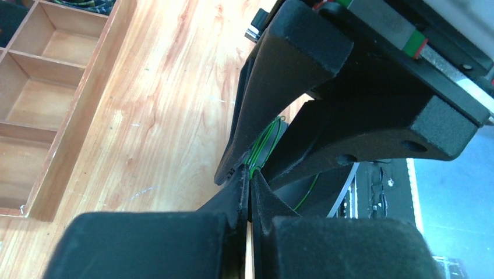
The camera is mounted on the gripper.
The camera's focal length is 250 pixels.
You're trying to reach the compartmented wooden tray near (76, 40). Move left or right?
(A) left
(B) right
A
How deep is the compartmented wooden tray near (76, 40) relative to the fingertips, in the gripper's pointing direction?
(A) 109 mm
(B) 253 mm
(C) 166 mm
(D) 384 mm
B
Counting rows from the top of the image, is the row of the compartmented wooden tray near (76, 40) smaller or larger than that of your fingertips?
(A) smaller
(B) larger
A
